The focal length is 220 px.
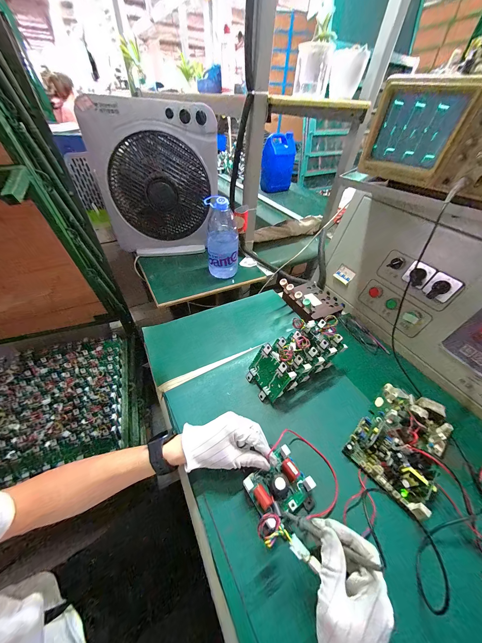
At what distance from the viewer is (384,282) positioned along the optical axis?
1.774ft

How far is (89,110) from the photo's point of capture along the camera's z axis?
0.610m

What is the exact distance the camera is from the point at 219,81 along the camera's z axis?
142.4 centimetres

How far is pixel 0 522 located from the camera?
261mm

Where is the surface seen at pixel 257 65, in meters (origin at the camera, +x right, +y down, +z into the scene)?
(0.041, -0.639, 0.540)

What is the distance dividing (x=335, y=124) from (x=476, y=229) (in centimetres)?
166.0

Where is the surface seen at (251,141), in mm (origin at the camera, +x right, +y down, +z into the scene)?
(31, -546, 657)

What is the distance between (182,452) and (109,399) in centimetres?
51.5

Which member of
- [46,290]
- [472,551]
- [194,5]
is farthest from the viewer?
[194,5]

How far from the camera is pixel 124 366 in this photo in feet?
2.905

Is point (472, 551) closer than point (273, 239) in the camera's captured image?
Yes

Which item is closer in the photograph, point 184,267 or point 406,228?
point 406,228

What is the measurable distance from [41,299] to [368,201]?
3.381 feet

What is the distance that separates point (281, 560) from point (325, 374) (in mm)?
311

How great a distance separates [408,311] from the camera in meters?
0.503

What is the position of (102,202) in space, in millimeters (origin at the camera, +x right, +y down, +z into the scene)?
(-657, -561, 1024)

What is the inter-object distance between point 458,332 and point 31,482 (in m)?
0.791

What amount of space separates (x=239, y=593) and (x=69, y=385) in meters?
0.758

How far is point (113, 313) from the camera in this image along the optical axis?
34.77 inches

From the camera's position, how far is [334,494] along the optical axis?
33.4 cm

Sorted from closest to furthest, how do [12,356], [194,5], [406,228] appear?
1. [406,228]
2. [12,356]
3. [194,5]

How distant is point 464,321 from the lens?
429mm

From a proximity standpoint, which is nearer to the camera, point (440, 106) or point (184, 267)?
point (440, 106)
